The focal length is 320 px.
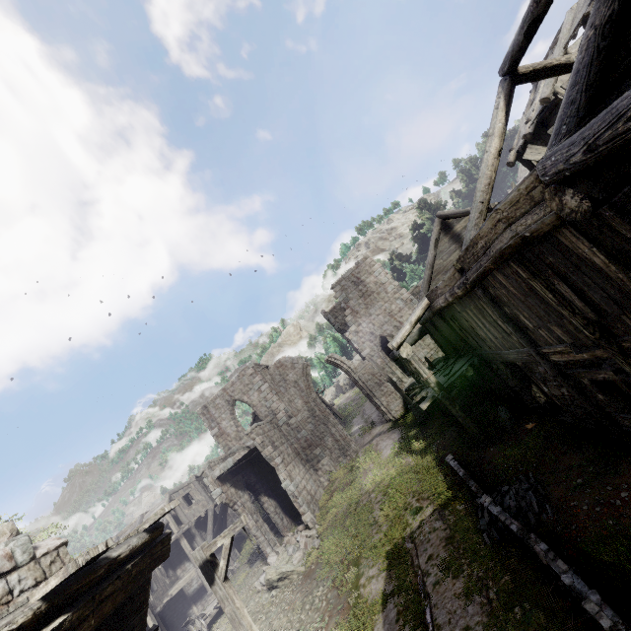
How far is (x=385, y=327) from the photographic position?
2478cm

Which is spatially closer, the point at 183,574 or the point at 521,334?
the point at 521,334

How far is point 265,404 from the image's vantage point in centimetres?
2466

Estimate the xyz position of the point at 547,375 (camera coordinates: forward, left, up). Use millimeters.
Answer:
(8352, -6146, -1579)

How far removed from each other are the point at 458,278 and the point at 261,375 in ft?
63.1

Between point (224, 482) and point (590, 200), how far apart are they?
21.2 m

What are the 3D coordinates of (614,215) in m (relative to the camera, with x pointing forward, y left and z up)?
(3.59, -3.41, 1.14)

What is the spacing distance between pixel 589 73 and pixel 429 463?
13.8m

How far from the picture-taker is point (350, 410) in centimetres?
3922

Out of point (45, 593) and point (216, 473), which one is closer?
point (45, 593)

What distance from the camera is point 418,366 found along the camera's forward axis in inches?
500

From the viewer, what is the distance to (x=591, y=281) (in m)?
4.80

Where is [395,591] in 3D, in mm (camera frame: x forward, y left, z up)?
(8727, -2223, -7622)

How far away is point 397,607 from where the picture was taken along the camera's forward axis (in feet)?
27.1

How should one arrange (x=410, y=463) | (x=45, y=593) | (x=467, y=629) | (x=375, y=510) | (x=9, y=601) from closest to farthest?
(x=45, y=593)
(x=9, y=601)
(x=467, y=629)
(x=375, y=510)
(x=410, y=463)

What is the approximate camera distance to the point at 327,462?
75.6ft

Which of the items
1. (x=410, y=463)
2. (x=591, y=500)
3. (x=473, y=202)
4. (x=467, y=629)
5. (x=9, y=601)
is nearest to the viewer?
(x=9, y=601)

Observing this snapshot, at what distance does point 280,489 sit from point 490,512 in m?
18.4

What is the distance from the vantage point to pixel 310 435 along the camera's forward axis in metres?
23.8

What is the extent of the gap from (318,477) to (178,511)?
12736 millimetres

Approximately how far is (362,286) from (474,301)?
1669 cm

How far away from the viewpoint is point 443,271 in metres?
17.6

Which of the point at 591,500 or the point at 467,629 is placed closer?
the point at 467,629
